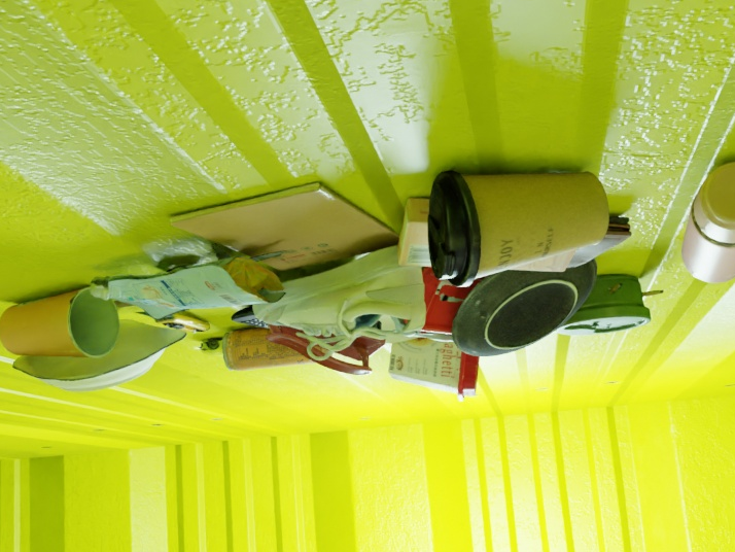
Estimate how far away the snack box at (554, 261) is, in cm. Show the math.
Opposite edges: (399, 241), (576, 248)
True size: about 15.8 cm
Size in the image = sqrt((576 - 399)^2 + (248 - 241)^2) = 177 px
Focal length: about 940 px
Depth = focal length * true size / size in the image = 940 * 15.8 / 177 = 83.9 cm
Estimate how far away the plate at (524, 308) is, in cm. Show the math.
Opposite edges: (454, 343), (595, 262)
True size: about 18.0 cm
Size in the image = sqrt((595 - 454)^2 + (343 - 262)^2) = 163 px
Depth = focal length * true size / size in the image = 940 * 18.0 / 163 = 103.8 cm
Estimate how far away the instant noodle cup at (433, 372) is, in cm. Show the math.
Opposite edges: (390, 349), (477, 376)
True size: about 13.0 cm
Size in the image = sqrt((477 - 390)^2 + (376 - 349)^2) = 91 px
Depth = focal length * true size / size in the image = 940 * 13.0 / 91 = 134.3 cm
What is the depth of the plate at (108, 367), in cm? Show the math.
Opposite edges: (42, 380), (182, 330)
True size: about 17.0 cm
Size in the image = sqrt((182 - 42)^2 + (380 - 330)^2) = 149 px
Depth = focal length * true size / size in the image = 940 * 17.0 / 149 = 107.2 cm
